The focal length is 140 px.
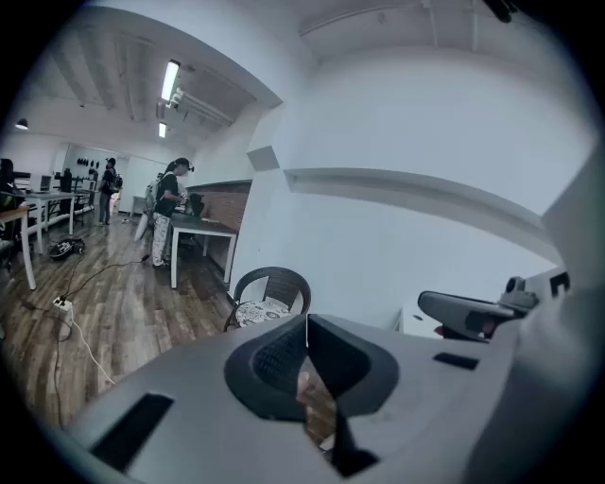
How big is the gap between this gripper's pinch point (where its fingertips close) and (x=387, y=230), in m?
0.875

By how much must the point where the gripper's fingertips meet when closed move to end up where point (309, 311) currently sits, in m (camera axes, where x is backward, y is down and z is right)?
(-0.974, 0.507, 0.035)

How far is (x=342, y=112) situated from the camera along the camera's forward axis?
33.87 inches

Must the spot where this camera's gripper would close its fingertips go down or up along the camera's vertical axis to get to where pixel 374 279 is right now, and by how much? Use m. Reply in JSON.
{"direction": "down", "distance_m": 0.183}

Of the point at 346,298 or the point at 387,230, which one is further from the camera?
the point at 346,298

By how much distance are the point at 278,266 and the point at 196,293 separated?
1.096m

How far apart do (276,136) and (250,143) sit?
390 millimetres

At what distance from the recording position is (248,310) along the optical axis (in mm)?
913

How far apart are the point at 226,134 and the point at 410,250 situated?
12.054 ft

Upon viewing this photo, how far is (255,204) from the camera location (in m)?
1.302

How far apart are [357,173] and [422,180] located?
0.395 m

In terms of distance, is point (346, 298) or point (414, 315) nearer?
point (414, 315)

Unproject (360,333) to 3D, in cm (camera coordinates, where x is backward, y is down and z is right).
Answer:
(-7.6, 5.6, 3.5)

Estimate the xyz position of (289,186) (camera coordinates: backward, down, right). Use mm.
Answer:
(-1273, -517, -135)

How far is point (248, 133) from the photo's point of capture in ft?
5.898

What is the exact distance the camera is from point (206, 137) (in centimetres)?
343.5

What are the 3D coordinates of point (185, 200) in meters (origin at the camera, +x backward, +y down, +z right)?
(-1.612, -0.575, -1.647)

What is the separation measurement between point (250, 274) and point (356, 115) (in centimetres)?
144.8

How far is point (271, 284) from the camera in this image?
1.133 meters

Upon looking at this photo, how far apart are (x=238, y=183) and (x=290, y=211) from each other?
1.277 m

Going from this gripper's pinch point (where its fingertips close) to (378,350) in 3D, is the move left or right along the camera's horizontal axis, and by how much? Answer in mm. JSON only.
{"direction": "right", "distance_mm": 29}

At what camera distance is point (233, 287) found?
1.453 m

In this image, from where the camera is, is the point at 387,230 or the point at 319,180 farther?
the point at 319,180

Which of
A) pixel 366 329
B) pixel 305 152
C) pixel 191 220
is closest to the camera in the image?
pixel 366 329

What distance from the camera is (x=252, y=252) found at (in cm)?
126.4

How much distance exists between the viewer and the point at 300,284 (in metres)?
1.078

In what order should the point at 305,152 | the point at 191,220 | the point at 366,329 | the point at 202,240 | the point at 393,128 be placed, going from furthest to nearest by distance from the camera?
the point at 202,240
the point at 191,220
the point at 305,152
the point at 393,128
the point at 366,329
